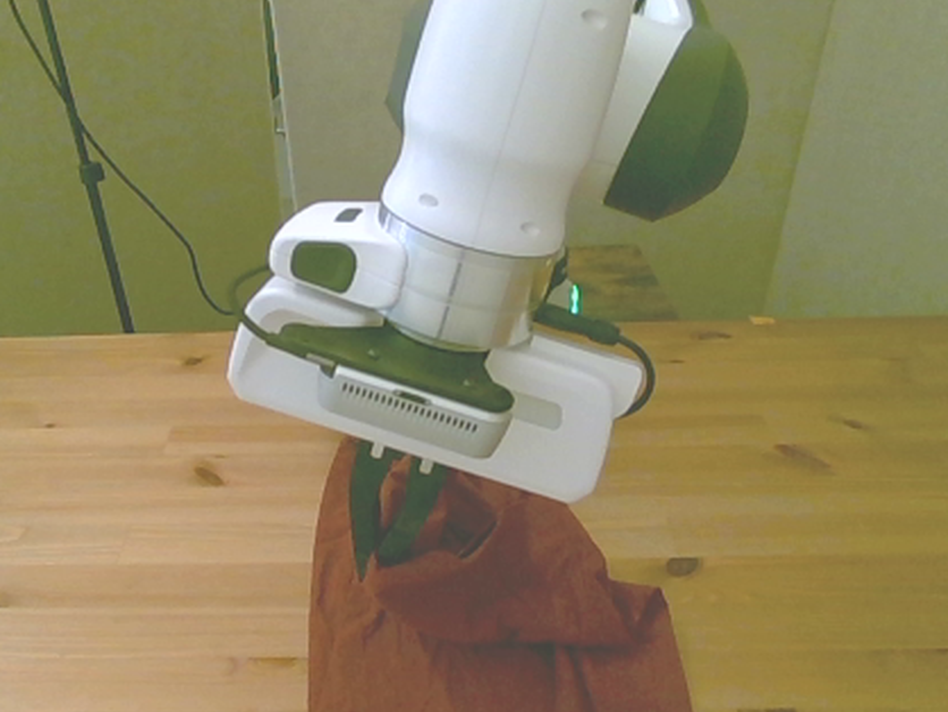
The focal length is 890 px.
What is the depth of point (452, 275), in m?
0.39
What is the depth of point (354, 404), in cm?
46.2
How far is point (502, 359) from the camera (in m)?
0.43
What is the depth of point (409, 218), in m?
0.40
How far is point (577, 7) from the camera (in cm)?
34.3
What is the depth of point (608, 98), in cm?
37.6
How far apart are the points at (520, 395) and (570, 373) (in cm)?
2.8
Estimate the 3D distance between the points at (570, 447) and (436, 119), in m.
0.18
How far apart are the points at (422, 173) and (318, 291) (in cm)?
7.9
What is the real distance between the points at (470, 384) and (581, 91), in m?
0.15
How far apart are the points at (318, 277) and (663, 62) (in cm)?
19.9
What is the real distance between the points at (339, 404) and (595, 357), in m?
0.13
